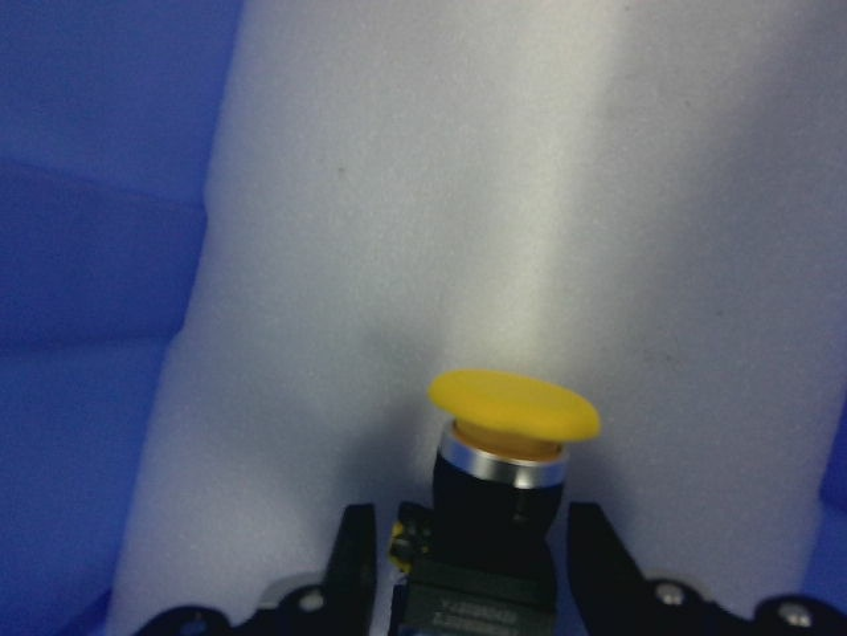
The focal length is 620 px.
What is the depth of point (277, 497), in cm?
16.6
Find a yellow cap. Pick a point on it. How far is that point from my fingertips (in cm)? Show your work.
Where the fingertips would meet: at (471, 539), depth ≈ 16.0 cm
Yellow cap: at (512, 416), depth ≈ 13.9 cm
Forward = object depth − fingertip depth = 13.9 − 16.0 = -2.1 cm
Right of the fingertips ≈ 0.8 cm
Down from the fingertips ≈ -3.5 cm
Distance = √(forward² + right² + down²) = √((-2.1)² + 0.8² + (-3.5)²) = 4.2 cm
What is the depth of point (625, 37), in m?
0.156
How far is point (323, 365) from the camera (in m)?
0.164
